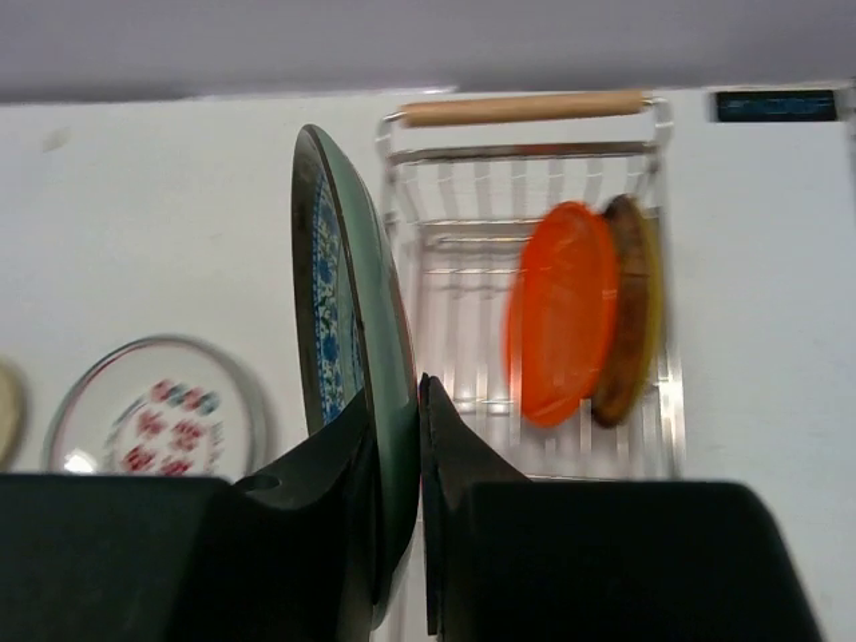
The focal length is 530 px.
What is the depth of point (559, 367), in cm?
33.4
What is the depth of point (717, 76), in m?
0.496
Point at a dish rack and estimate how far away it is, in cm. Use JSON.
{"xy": [462, 206], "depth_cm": 49.8}
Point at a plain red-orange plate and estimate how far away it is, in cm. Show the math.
Location: (559, 314)
Opposite edges: (547, 426), (575, 202)
Size in the image = √((575 - 547)² + (426 - 202)²) = 226 px
Actual size ≈ 14.2 cm
Depth = focal length × actual size / size in the image = 530 × 14.2 / 226 = 33.3 cm
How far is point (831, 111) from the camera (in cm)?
46.4
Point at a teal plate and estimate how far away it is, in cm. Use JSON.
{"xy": [335, 324], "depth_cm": 22.2}
